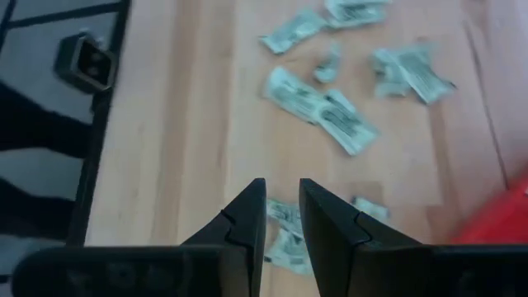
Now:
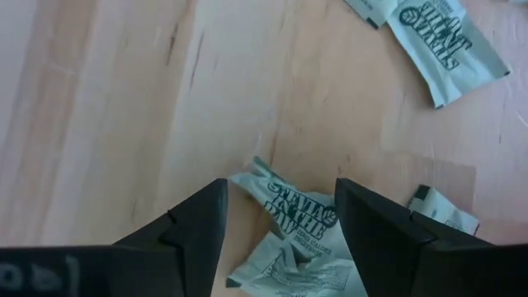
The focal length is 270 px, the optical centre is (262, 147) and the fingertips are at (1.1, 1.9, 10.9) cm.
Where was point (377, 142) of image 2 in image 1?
[326, 179]
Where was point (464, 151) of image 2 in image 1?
[371, 174]
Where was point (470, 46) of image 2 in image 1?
[360, 123]
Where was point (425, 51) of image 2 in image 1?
[339, 131]
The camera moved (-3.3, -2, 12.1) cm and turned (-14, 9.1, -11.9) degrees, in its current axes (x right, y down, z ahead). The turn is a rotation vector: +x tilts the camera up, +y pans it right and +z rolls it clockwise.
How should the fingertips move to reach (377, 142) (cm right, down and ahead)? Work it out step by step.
Same point in image 1: (326, 179)
Lens distortion: small
With the camera's turn undone = (326, 179) rotated by (14, -9.1, 11.9) degrees = (281, 121)
Disparity in x = 281 - 377 = -96 px
Pixels from centre = 281 - 262 = 19 px
Depth = (focal length * move right - pixels from centre * move ahead) / disparity = (270 * (-3.3) - 19 * 12.1) / (-96) = (-891 - 229.9) / (-96) = -1120.9 / (-96) = 11.7 cm
Right of the camera = (x - centre x) * depth / focal length = (377 - 262) * 11.7 / 270 = 5.0 cm
Down from the camera = (y - centre y) * depth / focal length = (142 - 147) * 11.7 / 270 = -0.2 cm
Offset = (right, down, depth) - fingertips = (5.0, -0.2, 11.7) - (1.1, 1.9, 10.9) = (3.9, -2.1, 0.8) cm
Is that point where the fingertips would close? maybe
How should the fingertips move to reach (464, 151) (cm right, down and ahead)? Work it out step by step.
Same point in image 1: (371, 174)
Lens distortion: small
With the camera's turn undone = (371, 174) rotated by (14, -9.1, 11.9) degrees = (323, 125)
Disparity in x = 323 - 464 = -141 px
Pixels from centre = 323 - 262 = 61 px
Depth = (focal length * move right - pixels from centre * move ahead) / disparity = (270 * (-3.3) - 61 * 12.1) / (-141) = (-891 - 738.1) / (-141) = -1629.1 / (-141) = 11.6 cm
Right of the camera = (x - centre x) * depth / focal length = (464 - 262) * 11.6 / 270 = 8.7 cm
Down from the camera = (y - centre y) * depth / focal length = (151 - 147) * 11.6 / 270 = 0.2 cm
Offset = (right, down, depth) - fingertips = (8.7, 0.2, 11.6) - (1.1, 1.9, 10.9) = (7.6, -1.7, 0.7) cm
Is that point where the fingertips would close? no
